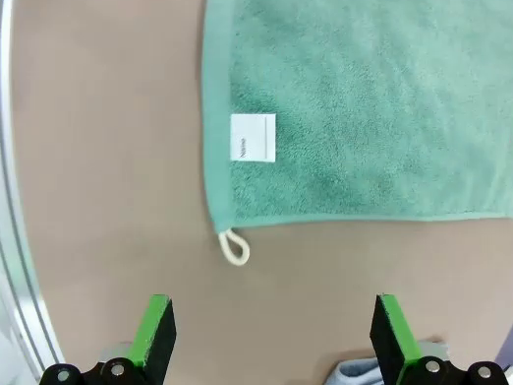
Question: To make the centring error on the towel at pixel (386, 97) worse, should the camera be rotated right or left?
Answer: left

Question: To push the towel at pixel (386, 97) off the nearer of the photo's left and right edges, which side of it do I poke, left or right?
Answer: left

